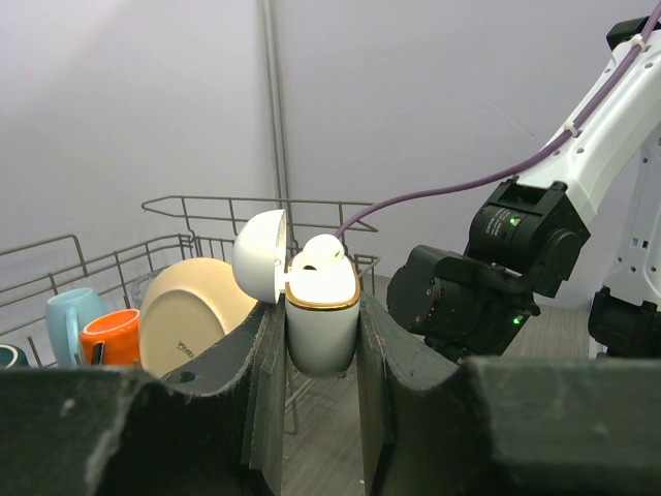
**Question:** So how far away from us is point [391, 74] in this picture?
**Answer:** Close to 84.6 centimeters.

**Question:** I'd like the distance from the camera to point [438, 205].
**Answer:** Depth: 86.0 centimeters.

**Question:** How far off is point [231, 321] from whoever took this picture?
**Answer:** Maybe 38.4 centimeters.

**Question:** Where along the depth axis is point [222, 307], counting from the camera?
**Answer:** It's 38.9 centimeters away.

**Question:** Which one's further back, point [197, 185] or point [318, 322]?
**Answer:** That would be point [197, 185].

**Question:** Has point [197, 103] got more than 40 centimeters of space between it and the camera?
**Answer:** Yes

